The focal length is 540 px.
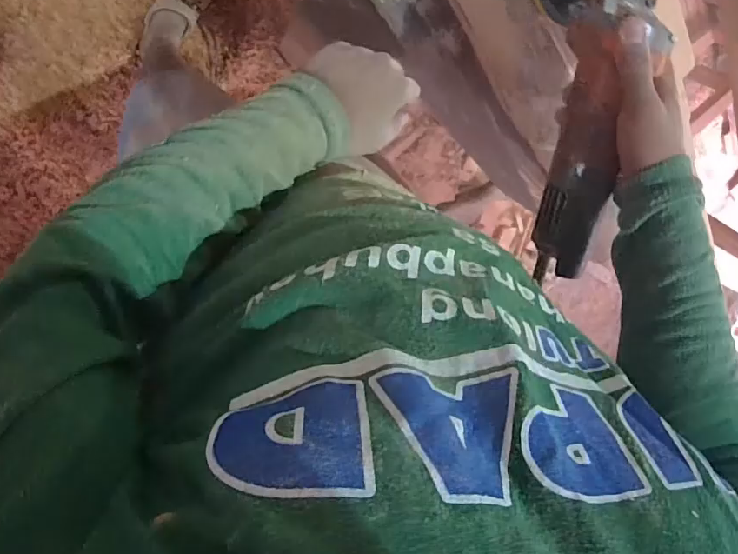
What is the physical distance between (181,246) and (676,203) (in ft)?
1.059

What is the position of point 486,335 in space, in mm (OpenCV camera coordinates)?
(50, 25, 224)

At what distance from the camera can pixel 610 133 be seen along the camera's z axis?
0.359 meters

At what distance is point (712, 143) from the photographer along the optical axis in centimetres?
273.8

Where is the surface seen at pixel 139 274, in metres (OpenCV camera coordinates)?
(-0.124, 0.000, 0.269)

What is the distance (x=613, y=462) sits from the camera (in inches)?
7.31

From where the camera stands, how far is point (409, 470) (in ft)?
0.531

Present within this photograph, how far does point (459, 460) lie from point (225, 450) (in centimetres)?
7.8

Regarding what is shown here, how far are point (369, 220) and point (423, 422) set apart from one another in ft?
0.470

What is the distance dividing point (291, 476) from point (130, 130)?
581 mm

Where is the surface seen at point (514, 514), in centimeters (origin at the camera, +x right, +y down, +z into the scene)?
(4.6, 7.9, 15.9)

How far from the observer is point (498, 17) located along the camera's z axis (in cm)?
44.6

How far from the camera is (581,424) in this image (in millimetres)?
202

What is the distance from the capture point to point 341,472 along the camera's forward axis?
0.514 feet

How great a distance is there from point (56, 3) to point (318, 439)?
1.042 metres

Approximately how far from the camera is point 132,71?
0.975 meters

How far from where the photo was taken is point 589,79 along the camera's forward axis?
1.173 feet

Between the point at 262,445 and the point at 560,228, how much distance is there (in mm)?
323
